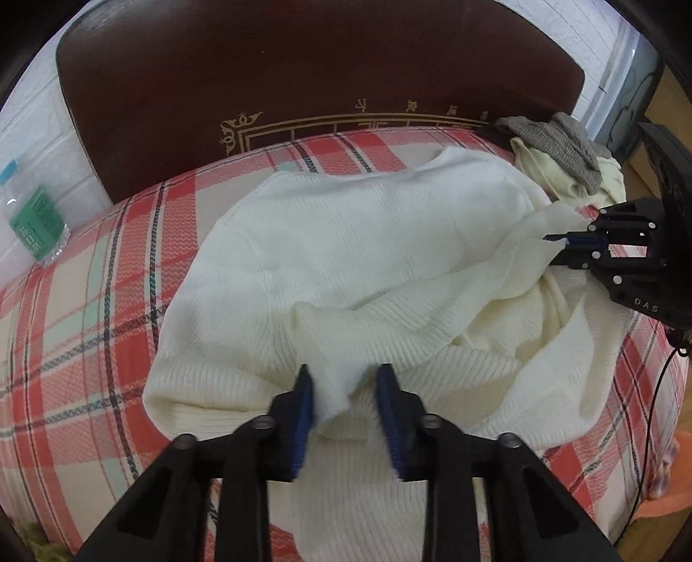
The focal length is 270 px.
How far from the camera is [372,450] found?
11.5cm

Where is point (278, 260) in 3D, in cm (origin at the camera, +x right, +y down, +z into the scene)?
(-4.3, -2.6, 16.5)

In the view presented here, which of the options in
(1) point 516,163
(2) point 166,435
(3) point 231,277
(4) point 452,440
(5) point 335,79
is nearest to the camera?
(4) point 452,440

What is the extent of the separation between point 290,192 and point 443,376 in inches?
6.36

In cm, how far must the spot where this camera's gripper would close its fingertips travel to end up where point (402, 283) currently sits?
6.5

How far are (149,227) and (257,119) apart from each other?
6.06 inches

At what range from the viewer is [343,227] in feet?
0.579

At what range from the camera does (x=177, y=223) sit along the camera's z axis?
0.182m

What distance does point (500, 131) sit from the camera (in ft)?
0.933

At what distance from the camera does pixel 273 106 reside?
0.215 metres

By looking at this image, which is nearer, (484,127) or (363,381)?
(363,381)

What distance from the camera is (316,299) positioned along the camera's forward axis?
15.4cm

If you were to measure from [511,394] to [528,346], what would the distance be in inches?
1.77

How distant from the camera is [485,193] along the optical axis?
0.715ft

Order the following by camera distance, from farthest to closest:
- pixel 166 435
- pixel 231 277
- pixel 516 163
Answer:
pixel 516 163 > pixel 231 277 > pixel 166 435

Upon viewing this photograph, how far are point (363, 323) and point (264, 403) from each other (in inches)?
2.43

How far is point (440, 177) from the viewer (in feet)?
0.689

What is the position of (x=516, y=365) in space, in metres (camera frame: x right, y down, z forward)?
(0.095, 0.036, 0.124)

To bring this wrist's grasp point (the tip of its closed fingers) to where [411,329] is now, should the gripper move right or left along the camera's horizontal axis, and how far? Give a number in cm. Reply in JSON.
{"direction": "right", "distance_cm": 3.3}

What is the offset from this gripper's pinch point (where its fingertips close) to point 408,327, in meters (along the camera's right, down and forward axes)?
(0.032, -0.022, 0.002)

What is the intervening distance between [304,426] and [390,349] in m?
0.055

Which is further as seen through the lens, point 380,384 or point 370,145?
point 370,145

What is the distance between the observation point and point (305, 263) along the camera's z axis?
0.542 feet

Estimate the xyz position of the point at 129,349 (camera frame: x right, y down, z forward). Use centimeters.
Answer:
(-14.7, 3.2, 13.4)

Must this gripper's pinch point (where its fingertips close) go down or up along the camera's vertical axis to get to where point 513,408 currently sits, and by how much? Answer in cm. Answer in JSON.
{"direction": "down", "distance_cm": 2.3}

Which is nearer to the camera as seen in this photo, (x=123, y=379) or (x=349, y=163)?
(x=123, y=379)

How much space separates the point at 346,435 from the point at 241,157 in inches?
10.41
